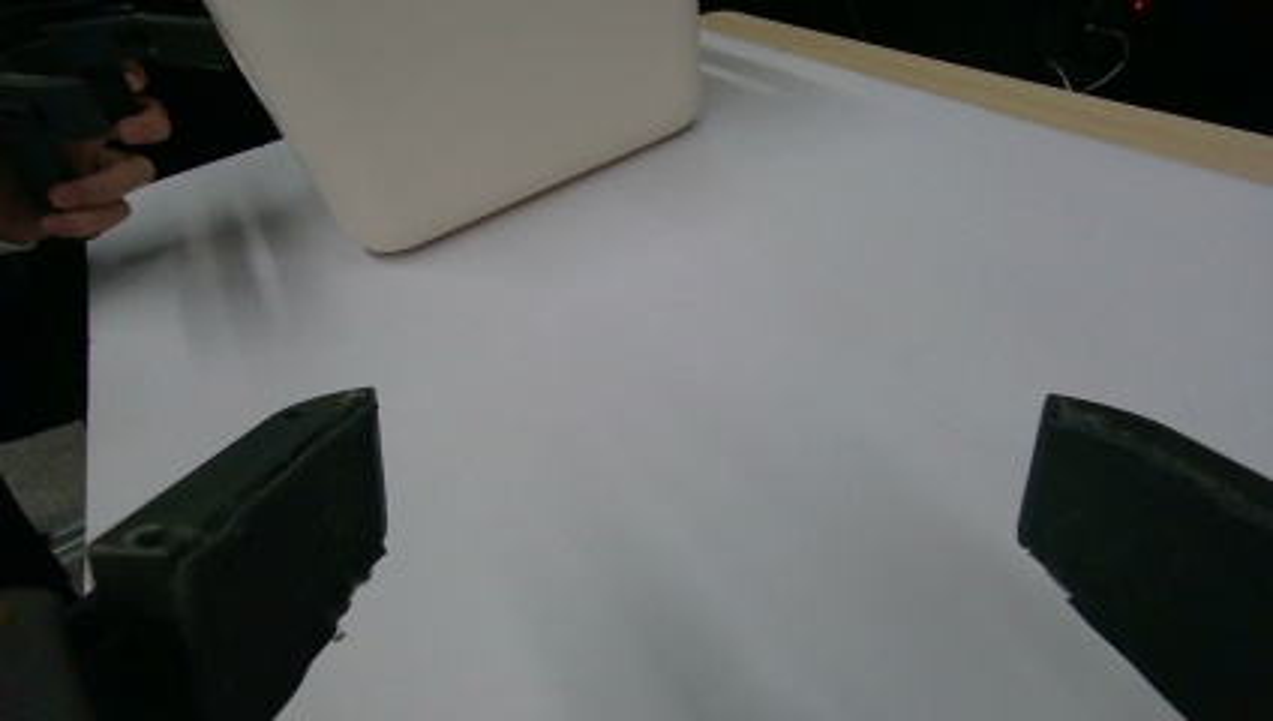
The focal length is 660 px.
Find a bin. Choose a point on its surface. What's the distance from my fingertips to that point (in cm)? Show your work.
Where the fingertips would meet: at (687, 398), depth ≈ 11.2 cm
Bin: at (481, 103), depth ≈ 33.9 cm
Ahead = object depth − fingertip depth = 33.9 − 11.2 = 22.7 cm
Right of the fingertips ≈ -8.9 cm
Down from the fingertips ≈ -14.0 cm
Distance = √(ahead² + right² + down²) = √(22.7² + (-8.9)² + (-14.0)²) = 28.1 cm
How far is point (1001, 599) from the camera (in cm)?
17.9
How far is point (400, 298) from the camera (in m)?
0.341
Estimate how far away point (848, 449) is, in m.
0.224
